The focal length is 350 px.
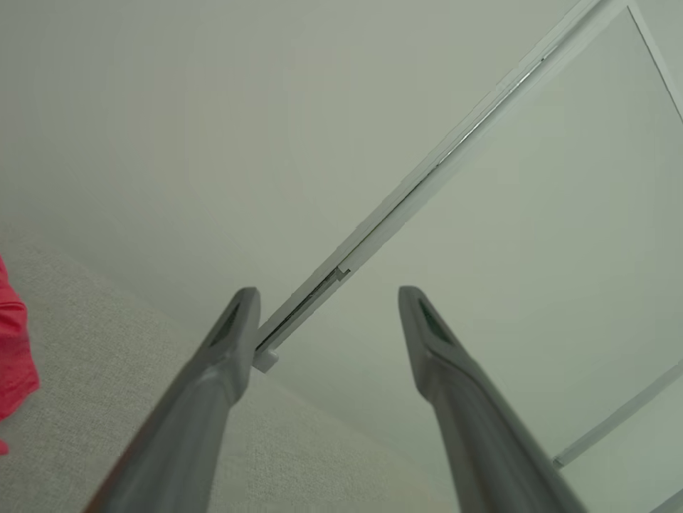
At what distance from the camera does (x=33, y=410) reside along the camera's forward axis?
0.215 metres

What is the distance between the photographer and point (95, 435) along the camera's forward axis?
232 millimetres

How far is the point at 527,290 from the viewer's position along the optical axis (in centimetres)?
85.6

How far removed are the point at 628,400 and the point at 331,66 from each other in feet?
4.267

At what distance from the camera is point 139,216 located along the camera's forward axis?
638mm

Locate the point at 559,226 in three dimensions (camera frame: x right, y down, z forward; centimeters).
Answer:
(50.1, -6.9, 80.5)

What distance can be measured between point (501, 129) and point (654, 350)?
0.871 m

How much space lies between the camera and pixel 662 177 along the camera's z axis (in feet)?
2.617

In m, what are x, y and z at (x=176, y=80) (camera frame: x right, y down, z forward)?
(-0.269, -0.286, 0.572)

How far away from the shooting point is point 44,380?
0.236m

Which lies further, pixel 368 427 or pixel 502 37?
pixel 368 427

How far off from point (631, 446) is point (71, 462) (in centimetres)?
153.5

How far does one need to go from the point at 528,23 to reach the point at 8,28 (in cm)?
85.4

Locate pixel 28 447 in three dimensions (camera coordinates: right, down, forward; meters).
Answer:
(-0.191, 0.116, 0.197)

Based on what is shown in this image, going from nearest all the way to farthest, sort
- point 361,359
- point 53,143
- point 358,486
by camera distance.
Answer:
1. point 358,486
2. point 53,143
3. point 361,359

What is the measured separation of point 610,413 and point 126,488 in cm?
144.6

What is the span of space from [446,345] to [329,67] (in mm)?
634

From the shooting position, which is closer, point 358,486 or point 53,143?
point 358,486

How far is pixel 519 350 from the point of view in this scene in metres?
0.922

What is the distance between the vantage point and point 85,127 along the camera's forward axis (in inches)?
22.43

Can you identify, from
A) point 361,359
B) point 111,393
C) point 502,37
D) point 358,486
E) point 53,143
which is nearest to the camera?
point 111,393

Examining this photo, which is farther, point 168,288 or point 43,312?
point 168,288

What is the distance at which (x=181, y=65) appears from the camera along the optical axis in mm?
566
